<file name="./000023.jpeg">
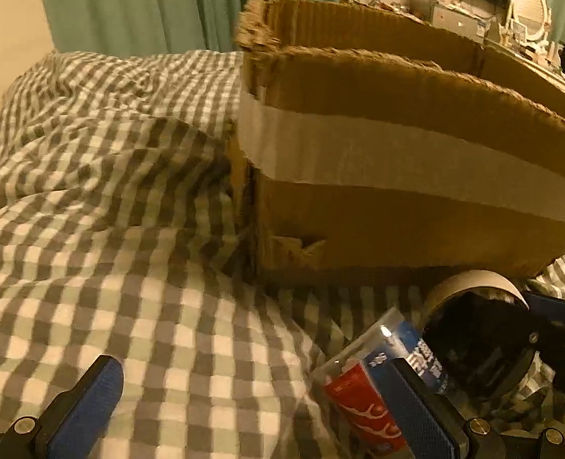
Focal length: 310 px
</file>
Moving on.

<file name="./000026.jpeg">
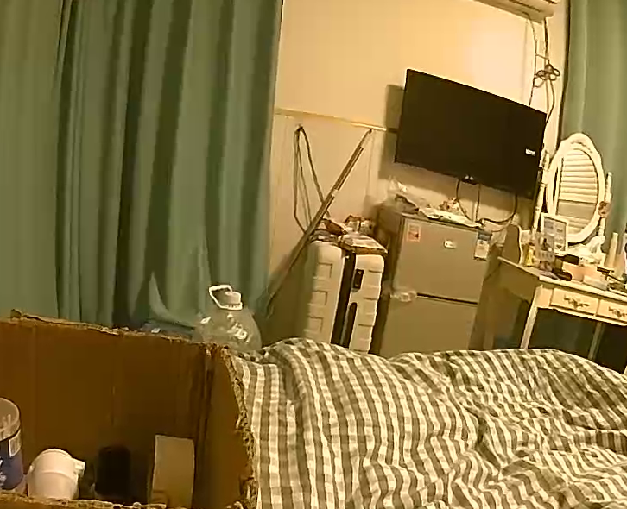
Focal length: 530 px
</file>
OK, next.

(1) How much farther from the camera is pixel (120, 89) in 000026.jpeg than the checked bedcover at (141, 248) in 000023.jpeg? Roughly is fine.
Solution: 2.05m.
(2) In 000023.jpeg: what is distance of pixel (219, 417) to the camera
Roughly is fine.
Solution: 0.10m.
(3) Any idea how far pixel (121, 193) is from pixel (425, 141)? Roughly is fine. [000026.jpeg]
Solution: 1.36m.
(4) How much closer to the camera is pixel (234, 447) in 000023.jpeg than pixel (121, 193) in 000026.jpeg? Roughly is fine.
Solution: 2.16m.
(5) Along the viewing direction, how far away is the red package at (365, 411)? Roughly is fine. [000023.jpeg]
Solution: 0.13m.
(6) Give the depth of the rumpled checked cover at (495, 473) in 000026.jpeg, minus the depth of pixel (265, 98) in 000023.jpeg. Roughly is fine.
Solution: 0.43m.
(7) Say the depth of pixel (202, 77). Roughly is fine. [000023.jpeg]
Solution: 0.42m.
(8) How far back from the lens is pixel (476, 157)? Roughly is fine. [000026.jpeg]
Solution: 2.35m.
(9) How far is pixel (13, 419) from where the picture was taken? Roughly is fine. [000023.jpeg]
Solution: 0.06m.
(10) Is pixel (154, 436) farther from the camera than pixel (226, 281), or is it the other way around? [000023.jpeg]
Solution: Pixel (226, 281).
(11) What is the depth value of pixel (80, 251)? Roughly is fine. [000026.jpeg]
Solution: 2.27m.
